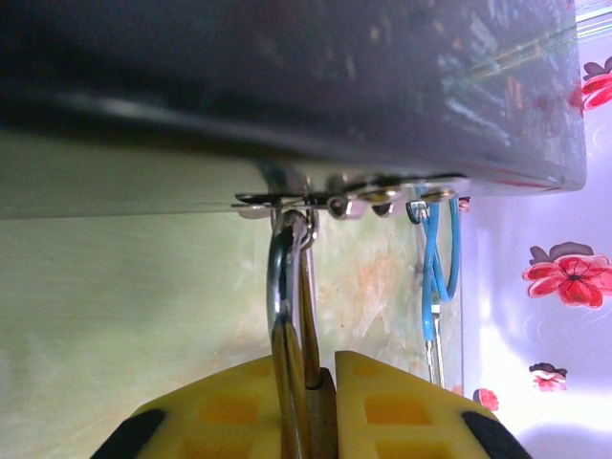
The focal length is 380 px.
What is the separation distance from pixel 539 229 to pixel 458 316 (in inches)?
7.15

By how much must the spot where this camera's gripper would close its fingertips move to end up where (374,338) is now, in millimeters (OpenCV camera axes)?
(48, 49, 173)

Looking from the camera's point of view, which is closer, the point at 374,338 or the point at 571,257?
the point at 374,338

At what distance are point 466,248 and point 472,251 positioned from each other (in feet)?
0.036

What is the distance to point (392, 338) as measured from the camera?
0.296m

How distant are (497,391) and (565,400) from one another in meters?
0.080

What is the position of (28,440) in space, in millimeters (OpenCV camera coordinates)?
(-68, 52, 92)

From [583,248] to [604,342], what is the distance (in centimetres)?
12.3

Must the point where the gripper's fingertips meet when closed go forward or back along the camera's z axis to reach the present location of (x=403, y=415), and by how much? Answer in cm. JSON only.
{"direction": "back", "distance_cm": 2.6}

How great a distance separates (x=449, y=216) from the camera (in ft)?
1.611

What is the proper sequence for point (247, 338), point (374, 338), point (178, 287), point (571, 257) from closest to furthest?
point (178, 287) → point (247, 338) → point (374, 338) → point (571, 257)

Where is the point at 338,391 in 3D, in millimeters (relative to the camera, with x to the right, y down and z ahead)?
(6, 31, 71)

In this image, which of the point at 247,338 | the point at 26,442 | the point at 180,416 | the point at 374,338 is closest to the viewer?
the point at 180,416

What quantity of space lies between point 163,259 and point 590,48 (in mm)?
679

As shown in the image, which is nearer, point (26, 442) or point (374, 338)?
point (26, 442)

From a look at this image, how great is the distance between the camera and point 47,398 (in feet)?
0.313

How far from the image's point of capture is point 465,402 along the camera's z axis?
6.6 centimetres

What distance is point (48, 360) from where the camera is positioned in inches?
3.79

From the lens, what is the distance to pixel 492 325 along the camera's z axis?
1.797 ft

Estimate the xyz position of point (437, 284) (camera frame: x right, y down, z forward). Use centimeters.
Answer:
(13.3, 5.6, 38.1)

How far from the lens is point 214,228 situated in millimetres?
148

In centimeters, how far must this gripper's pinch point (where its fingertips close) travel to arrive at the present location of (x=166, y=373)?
6.0

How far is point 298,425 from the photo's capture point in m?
0.062

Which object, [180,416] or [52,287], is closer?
[180,416]

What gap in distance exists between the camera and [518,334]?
0.528 m

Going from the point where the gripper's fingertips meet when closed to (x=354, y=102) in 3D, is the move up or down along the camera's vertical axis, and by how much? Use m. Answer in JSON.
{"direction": "up", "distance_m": 0.043}

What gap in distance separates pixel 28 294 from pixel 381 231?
0.234 metres
